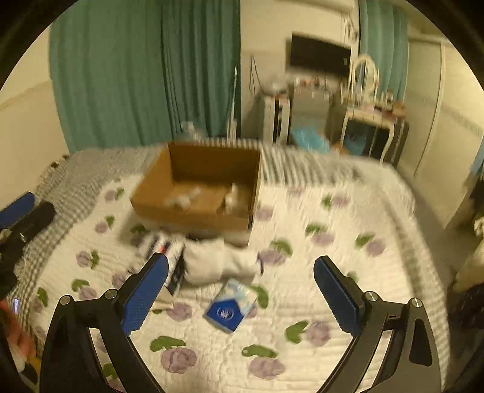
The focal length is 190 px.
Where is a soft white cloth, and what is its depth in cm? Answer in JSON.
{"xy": [210, 261], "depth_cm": 26.9}
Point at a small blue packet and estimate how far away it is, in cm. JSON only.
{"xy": [237, 298], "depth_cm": 25.6}
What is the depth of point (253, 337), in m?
0.227
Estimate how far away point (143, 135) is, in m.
1.563
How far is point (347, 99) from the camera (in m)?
1.594
